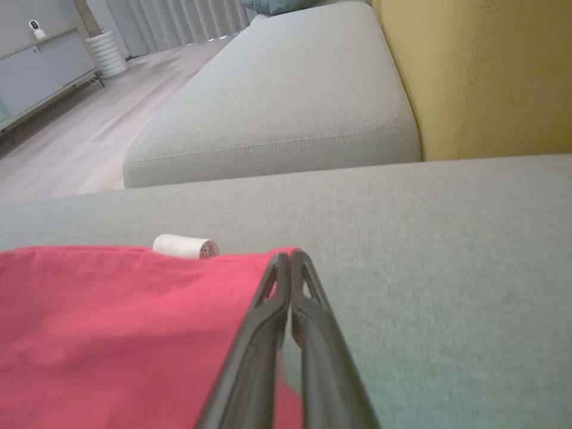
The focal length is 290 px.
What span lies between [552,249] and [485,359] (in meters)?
0.099

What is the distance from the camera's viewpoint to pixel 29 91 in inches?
81.48

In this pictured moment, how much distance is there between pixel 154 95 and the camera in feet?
7.006

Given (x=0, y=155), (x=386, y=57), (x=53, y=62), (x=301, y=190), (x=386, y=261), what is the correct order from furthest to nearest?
(x=53, y=62), (x=0, y=155), (x=386, y=57), (x=301, y=190), (x=386, y=261)

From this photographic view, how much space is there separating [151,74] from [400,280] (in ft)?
10.231

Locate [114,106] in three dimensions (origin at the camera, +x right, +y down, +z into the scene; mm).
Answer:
(-1226, -769, 2145)

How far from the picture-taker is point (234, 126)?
51.9cm

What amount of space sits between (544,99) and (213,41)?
3.520m

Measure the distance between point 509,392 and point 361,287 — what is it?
91 mm

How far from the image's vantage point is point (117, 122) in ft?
6.099

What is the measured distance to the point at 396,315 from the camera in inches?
6.68

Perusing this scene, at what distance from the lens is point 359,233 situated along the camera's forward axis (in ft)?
0.750

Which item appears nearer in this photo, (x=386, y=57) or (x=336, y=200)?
(x=336, y=200)

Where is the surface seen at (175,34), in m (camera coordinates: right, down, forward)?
(-1.233, -2.008, 3.394)

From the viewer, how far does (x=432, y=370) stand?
0.144 metres

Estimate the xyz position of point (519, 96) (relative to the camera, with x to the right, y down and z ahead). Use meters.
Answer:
(0.259, -0.131, 0.327)

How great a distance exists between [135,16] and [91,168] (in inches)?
111.60

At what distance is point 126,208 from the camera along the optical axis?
0.346 meters

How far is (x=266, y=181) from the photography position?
334 mm

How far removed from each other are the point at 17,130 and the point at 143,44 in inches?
72.36

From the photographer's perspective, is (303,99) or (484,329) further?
(303,99)

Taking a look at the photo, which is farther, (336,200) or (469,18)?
(469,18)

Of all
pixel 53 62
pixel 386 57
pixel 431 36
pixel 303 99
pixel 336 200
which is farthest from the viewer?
pixel 53 62
